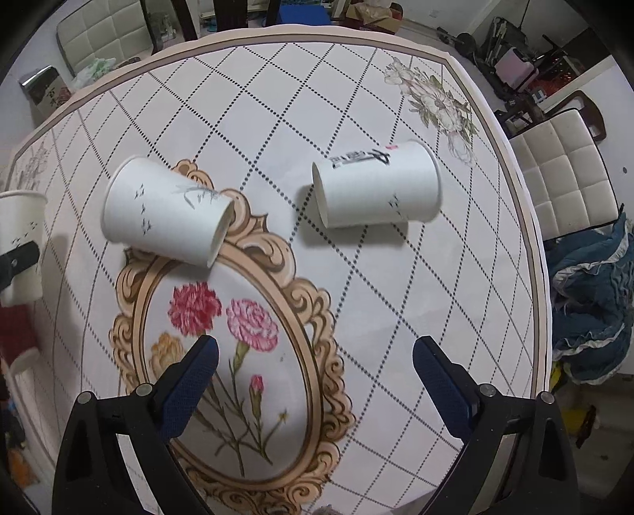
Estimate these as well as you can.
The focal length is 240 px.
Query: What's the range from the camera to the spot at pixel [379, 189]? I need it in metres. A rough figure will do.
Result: 0.16 m
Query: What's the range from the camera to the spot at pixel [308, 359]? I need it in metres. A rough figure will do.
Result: 0.19 m
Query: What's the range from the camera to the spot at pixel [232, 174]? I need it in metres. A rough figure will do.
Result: 0.20 m
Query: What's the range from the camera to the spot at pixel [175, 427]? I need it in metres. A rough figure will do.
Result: 0.06 m
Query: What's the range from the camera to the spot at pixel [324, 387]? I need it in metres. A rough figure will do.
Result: 0.19 m
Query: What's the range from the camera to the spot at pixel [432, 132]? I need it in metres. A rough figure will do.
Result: 0.24 m
